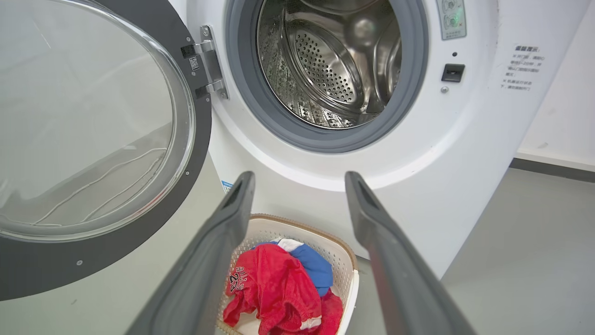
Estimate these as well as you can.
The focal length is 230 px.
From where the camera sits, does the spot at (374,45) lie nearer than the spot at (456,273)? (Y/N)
N

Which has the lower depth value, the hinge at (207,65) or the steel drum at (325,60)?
hinge

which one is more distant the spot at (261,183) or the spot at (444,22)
spot at (261,183)

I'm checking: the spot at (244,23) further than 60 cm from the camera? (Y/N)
N

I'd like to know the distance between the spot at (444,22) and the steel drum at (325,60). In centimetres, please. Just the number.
50.0

